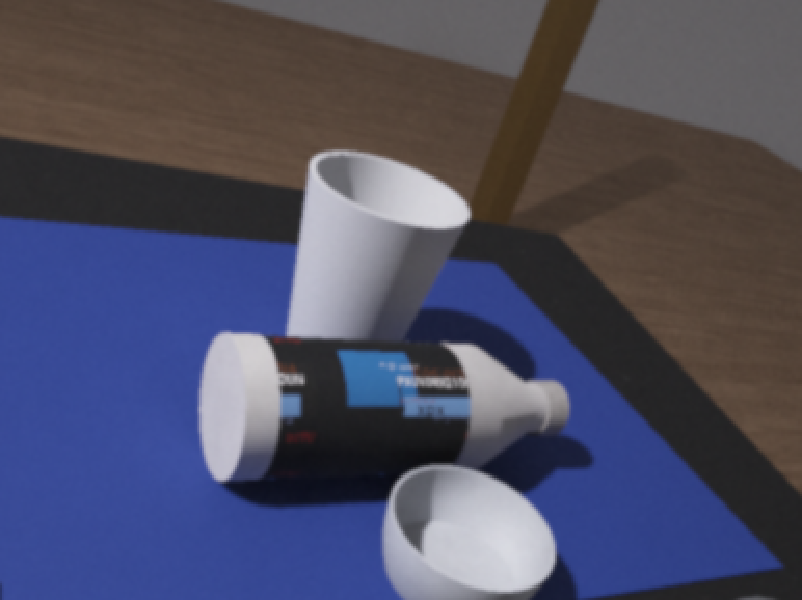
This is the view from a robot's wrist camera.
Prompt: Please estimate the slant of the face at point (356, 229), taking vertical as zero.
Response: about 7°

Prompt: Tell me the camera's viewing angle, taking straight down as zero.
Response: about 64°

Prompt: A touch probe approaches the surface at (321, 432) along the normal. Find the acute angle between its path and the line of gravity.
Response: about 72°

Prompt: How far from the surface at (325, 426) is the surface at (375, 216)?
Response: about 11 centimetres

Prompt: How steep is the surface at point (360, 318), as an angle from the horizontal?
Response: about 83°

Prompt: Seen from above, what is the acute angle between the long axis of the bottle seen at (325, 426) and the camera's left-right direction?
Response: about 24°

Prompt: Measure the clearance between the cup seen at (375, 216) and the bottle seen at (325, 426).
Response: about 3 centimetres

